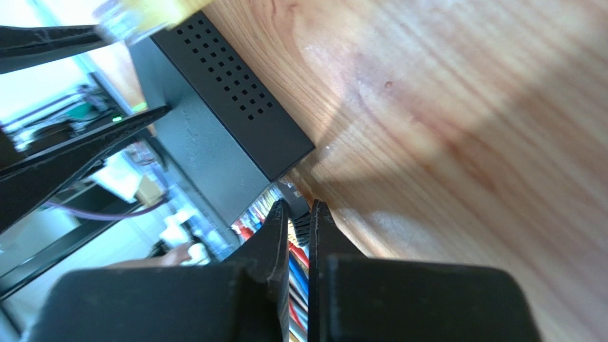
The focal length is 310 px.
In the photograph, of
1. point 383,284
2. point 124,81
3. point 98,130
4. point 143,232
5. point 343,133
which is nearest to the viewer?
point 383,284

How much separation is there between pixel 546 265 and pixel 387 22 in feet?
0.242

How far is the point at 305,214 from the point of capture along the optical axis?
0.402ft

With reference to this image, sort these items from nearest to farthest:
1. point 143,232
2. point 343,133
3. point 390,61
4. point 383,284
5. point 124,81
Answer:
point 383,284
point 390,61
point 343,133
point 124,81
point 143,232

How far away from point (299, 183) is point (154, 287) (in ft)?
0.430

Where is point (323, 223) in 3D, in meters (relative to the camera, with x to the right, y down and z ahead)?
(0.008, 0.019, 0.106)

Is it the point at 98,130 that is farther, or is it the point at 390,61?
the point at 98,130

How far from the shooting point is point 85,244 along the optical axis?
4051 millimetres

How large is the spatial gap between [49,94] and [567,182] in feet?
3.082

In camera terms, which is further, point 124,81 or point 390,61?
point 124,81

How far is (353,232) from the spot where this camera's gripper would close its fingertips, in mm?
30

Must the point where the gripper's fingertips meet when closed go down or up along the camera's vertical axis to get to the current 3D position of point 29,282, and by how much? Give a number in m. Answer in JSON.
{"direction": "down", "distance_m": 1.314}

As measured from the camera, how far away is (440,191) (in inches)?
3.55

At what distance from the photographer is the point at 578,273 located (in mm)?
73

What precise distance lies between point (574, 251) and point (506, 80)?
0.147 feet

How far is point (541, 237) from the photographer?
2.92 inches

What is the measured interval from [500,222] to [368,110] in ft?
0.155

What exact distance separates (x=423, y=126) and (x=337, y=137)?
0.121ft

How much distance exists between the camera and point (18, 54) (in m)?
0.117

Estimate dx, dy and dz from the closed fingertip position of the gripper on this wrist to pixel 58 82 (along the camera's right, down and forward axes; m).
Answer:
(-0.567, -0.223, 0.562)

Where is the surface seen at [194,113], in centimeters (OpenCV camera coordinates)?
(-4.7, -2.5, 13.5)

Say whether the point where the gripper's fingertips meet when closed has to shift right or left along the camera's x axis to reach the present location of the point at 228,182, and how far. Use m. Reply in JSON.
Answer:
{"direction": "left", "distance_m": 0.036}

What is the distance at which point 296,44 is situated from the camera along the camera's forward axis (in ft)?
0.320

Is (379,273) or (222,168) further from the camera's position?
(222,168)

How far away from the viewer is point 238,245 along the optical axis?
1.541 feet

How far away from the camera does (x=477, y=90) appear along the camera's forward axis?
0.210 ft

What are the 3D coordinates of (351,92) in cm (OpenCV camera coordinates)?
(1.6, -2.3, 9.3)
